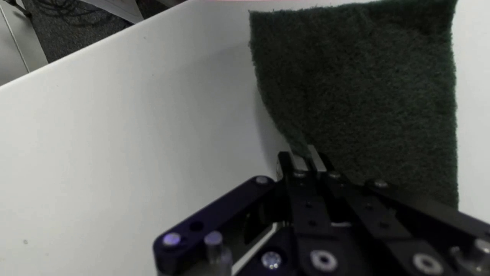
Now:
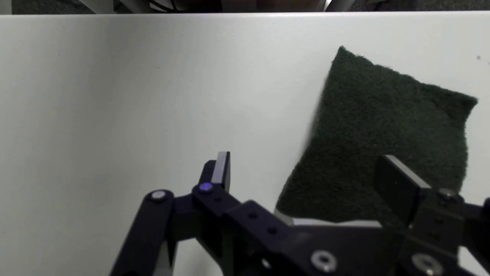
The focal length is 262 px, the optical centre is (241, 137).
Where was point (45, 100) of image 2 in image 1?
[156, 132]
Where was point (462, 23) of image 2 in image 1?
out of view
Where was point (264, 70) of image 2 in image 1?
out of view
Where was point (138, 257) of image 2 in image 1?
on the gripper
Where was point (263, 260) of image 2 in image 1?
on the gripper
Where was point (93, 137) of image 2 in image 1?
[225, 156]
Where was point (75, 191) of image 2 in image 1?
hidden
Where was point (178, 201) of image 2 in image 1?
on the gripper
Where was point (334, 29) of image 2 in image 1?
out of view
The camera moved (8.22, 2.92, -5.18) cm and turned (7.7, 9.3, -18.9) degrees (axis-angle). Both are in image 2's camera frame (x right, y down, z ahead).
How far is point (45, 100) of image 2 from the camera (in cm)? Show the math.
In image 1: (156, 132)
Lens distortion: small
With the camera's turn undone = (156, 132) rotated by (-7.7, -9.3, 18.9) degrees = (108, 131)
Disparity in x = 108 - 45 = 63 px
Pixels from centre = 108 - 241 = -133 px
Depth = (focal length * move right - pixels from centre * move ahead) / disparity = (262 * 8.22 - (-133) * (-5.18)) / 63 = (2153.64 - 688.94) / 63 = 1464.7 / 63 = 23.2 cm
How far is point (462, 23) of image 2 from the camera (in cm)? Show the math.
In image 1: out of view, so can't triangulate
Estimated depth: about 21.5 cm
